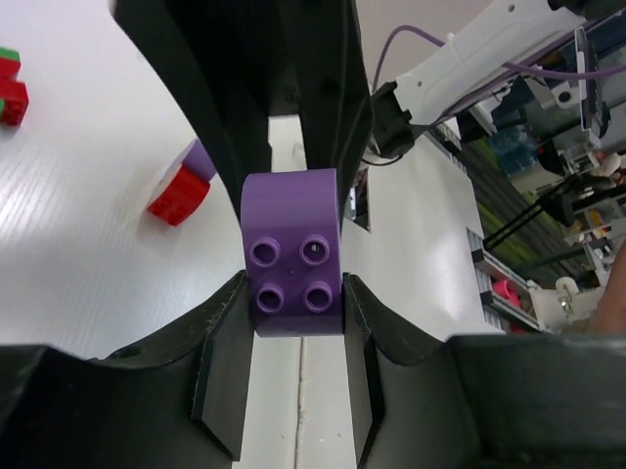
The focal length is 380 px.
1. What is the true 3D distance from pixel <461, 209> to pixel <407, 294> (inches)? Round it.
17 inches
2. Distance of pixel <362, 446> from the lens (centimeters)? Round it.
9 centimeters
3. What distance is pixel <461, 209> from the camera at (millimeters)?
963 millimeters
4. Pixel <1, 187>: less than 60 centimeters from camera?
yes
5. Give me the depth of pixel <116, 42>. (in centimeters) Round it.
41 centimeters
